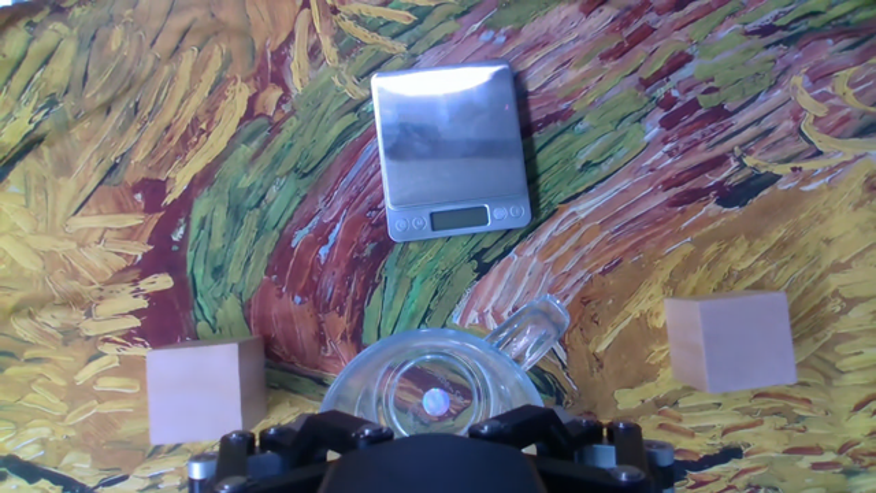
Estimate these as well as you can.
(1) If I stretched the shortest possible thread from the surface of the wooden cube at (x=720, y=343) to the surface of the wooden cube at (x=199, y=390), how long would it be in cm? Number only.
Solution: 29
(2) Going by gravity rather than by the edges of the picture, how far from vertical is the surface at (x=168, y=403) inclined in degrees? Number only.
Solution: 88
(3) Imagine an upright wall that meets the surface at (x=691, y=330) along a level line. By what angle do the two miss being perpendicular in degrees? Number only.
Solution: 88
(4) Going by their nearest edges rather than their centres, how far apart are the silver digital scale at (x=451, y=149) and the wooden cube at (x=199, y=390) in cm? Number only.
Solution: 12
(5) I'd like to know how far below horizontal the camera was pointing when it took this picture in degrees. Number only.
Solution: 87
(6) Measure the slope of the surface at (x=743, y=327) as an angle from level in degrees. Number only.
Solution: 5
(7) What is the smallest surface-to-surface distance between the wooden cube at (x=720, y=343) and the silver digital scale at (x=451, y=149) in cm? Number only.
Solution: 11
